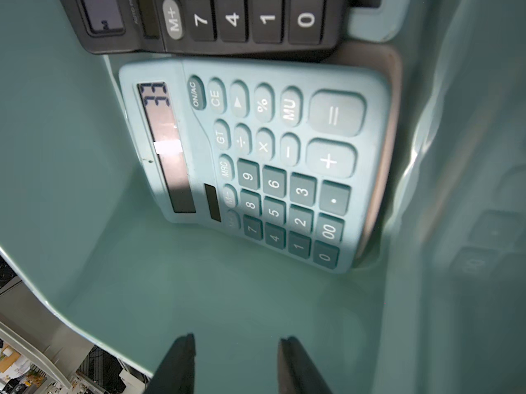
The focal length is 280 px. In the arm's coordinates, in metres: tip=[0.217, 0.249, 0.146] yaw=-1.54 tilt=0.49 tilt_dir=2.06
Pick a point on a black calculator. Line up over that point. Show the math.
Black calculator: pixel (252, 3)
Spot straight below the gripper: (308, 197)
Offset right in the image ≈ -0.035 m
Offset up in the image ≈ 0.085 m
Image right, in the arm's axes = (cos(yaw), sin(yaw)) = (cos(-1.54), sin(-1.54)) = (0.031, -1.000)
Image up, in the arm's axes = (-sin(yaw), cos(yaw)) = (1.000, 0.031)
Move = offset right × image right + offset up × image up = -0.035 × (0.031, -1.000) + 0.085 × (1.000, 0.031) = (0.084, 0.038) m
New position = tip + move = (0.217, 0.249) + (0.084, 0.038) = (0.301, 0.287) m
Length of the move = √(0.084² + 0.038²) = 0.092 m
Lined up to begin with (within 0.02 m)? 0.092 ≥ 0.02, so no
